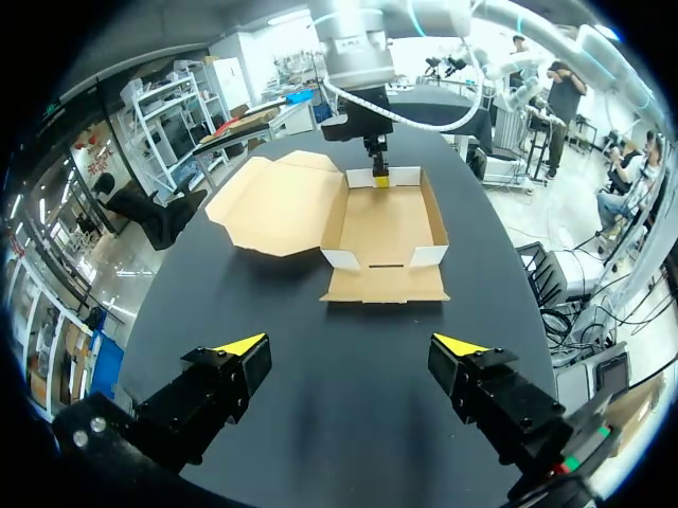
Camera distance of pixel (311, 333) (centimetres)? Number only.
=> 24.8
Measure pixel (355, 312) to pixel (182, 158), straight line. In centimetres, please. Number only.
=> 314.2
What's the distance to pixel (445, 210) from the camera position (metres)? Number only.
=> 0.349
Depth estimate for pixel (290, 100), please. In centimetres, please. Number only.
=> 152.8
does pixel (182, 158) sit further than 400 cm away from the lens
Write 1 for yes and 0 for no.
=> 0
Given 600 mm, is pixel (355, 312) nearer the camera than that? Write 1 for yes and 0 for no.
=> 1
